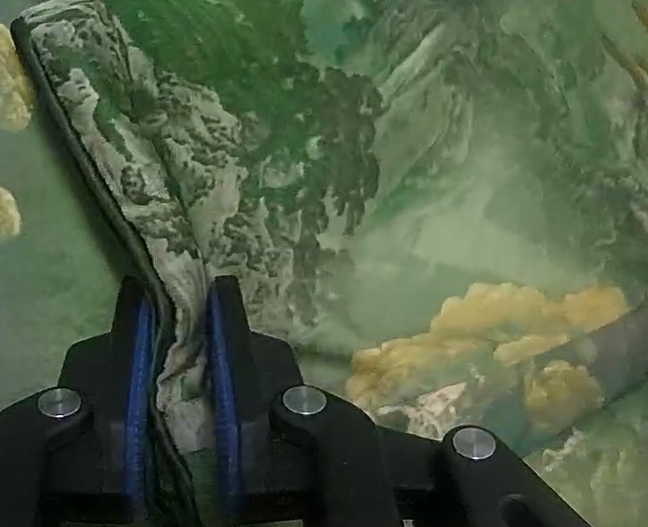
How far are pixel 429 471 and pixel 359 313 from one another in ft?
0.177

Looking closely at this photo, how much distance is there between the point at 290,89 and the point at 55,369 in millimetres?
84

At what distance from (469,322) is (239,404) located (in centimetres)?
7.7

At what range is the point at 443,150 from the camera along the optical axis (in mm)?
144

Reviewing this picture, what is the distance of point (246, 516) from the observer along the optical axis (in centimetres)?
7.4

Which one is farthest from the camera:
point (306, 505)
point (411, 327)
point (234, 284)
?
point (411, 327)

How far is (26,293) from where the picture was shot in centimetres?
10.5

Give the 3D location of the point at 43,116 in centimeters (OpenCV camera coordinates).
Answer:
(-6.5, -3.3, 11.3)

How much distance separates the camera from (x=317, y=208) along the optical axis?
0.128m

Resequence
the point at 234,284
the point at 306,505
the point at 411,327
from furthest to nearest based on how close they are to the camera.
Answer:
the point at 411,327 > the point at 234,284 > the point at 306,505

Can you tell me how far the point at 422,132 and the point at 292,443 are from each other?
0.091m

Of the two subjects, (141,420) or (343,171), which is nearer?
(141,420)

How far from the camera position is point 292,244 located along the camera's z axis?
0.124m

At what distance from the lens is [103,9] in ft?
0.370

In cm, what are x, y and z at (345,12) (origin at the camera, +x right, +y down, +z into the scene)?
(0.8, -6.5, 13.5)

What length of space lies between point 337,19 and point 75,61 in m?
0.068

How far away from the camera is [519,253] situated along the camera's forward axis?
0.154 metres

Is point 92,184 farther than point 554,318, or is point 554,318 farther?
point 554,318

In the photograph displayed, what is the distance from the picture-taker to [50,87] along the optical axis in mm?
108

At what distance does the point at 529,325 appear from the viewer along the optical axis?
0.494 ft

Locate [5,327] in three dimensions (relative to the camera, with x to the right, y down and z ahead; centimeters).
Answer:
(-6.4, 1.6, 10.1)

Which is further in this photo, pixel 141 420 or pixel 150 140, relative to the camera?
pixel 150 140

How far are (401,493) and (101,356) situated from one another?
0.175 ft
